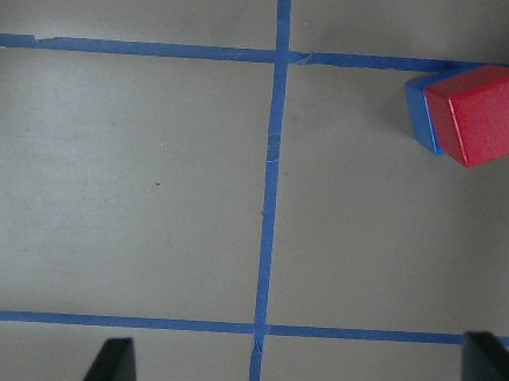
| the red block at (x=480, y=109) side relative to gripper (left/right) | right |
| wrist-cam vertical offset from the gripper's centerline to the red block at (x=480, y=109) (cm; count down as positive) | -6 |
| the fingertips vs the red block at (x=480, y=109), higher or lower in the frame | lower |
